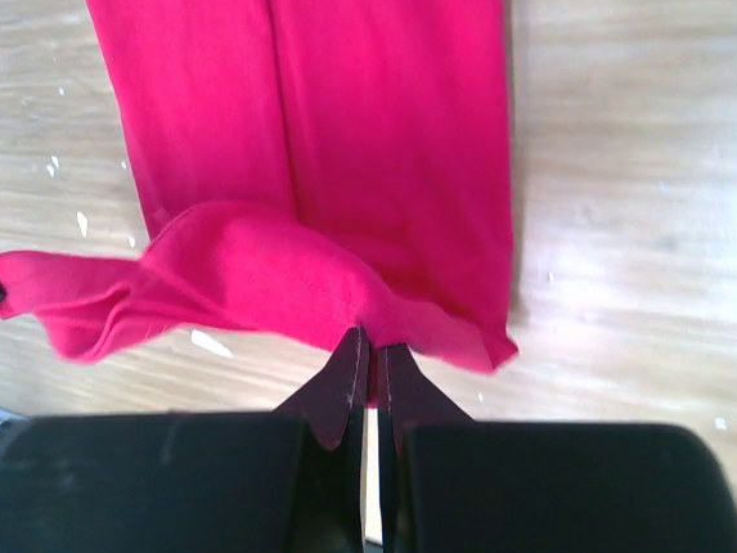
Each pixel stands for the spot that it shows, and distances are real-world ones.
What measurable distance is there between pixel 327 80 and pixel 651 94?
138mm

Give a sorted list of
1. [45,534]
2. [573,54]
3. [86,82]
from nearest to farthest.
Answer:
[45,534] < [573,54] < [86,82]

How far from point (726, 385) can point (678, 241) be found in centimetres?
7.2

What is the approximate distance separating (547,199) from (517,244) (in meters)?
0.025

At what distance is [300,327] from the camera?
0.177 m

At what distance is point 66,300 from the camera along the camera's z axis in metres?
0.223

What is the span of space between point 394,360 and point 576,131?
146 millimetres

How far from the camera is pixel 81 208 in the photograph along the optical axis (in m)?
0.359

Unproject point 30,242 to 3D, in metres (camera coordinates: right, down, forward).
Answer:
(-0.266, -0.027, 0.400)

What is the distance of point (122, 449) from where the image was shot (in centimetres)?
3.4

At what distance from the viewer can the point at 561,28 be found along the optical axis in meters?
0.194

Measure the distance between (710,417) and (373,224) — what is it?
0.182 m

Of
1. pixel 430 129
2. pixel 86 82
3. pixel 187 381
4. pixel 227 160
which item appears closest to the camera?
pixel 430 129

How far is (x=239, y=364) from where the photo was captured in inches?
13.81

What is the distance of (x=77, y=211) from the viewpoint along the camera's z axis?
0.361m

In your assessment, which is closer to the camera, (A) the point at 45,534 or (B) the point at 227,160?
(A) the point at 45,534

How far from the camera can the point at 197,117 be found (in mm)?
279

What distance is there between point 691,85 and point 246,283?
0.183 metres

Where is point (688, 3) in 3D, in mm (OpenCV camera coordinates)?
(113, -97, 174)

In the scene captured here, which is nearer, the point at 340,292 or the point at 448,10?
the point at 340,292

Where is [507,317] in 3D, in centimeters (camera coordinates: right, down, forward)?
(6.8, 2.0, 24.6)

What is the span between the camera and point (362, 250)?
256mm

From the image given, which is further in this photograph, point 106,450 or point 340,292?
point 340,292
